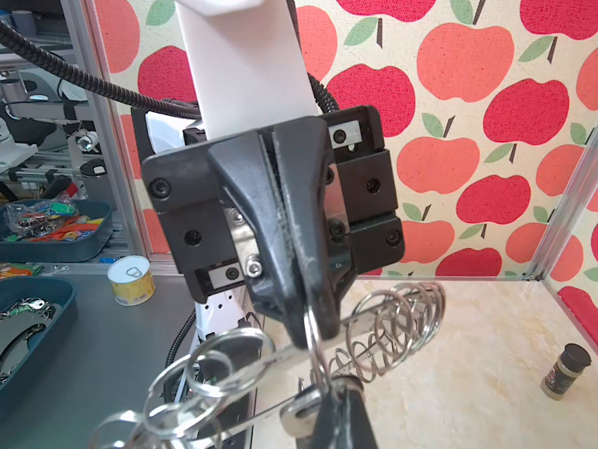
deeper object, the surface at 587,227 vs the surface at 391,4: The surface at 587,227.
viewer distance to the surface at 514,306: 777 mm.
greater camera distance (the surface at 48,396, the surface at 49,155): The surface at 49,155.
